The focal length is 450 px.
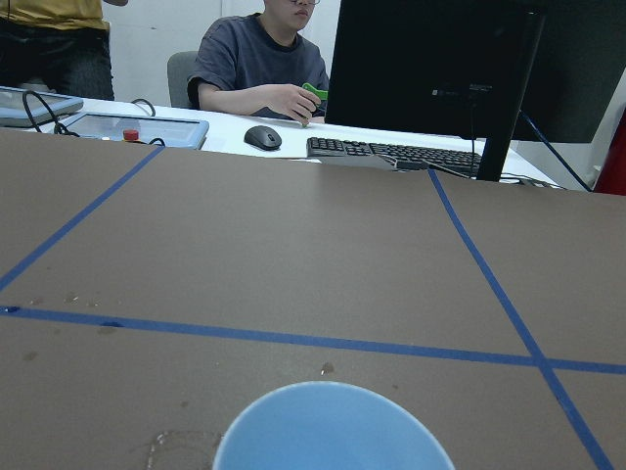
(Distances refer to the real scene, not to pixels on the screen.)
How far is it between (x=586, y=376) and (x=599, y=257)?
21.9 cm

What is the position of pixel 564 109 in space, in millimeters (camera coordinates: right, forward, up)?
(449, 804, 222)

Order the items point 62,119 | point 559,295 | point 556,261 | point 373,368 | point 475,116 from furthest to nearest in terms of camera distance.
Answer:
1. point 62,119
2. point 475,116
3. point 556,261
4. point 559,295
5. point 373,368

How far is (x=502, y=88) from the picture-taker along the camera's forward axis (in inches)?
27.15

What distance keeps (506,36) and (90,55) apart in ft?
4.726

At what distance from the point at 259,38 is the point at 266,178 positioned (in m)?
0.963

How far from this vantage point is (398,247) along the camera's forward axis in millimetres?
457

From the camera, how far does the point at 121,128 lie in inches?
37.94

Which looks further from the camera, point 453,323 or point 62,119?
point 62,119

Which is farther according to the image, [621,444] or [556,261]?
[556,261]

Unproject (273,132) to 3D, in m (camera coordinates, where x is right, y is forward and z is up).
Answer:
(-0.094, 1.060, 0.236)

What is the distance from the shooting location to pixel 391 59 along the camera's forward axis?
28.15 inches

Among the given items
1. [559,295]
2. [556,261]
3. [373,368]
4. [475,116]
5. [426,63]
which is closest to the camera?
[373,368]

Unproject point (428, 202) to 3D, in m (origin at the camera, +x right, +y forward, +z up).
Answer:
(0.147, 0.574, 0.040)

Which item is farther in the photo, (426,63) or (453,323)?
(426,63)

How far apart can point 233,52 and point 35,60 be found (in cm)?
71.9

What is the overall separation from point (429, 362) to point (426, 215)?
25.7 cm

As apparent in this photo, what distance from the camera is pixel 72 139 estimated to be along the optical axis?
2.131 feet

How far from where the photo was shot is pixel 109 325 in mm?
310

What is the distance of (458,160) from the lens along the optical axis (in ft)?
3.470

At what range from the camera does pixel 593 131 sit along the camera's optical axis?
2.766ft

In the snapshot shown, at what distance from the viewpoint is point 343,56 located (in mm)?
705

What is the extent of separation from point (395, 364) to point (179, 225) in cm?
25.8
